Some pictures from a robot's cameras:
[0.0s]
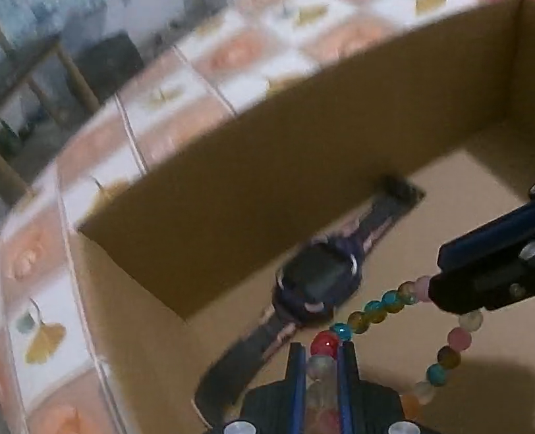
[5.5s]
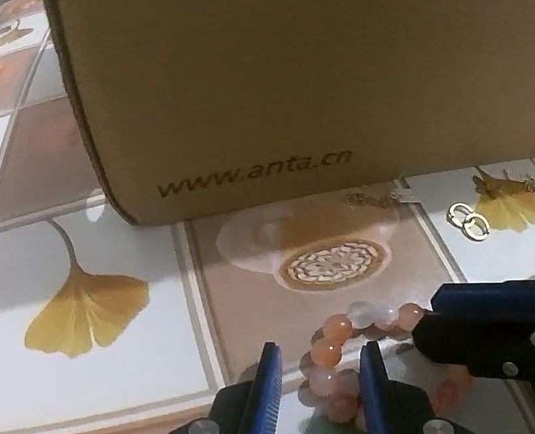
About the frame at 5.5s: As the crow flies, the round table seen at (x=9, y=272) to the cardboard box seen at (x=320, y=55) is 14 cm.
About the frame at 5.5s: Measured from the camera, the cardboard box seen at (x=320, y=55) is 11 cm away.
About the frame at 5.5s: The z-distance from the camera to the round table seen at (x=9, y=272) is 14 cm.
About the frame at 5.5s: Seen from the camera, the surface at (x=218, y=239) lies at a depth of 15 cm.
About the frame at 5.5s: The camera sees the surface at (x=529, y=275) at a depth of 14 cm.
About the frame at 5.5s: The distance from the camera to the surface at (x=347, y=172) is 16 cm.
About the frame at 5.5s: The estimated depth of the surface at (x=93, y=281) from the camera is 14 cm.
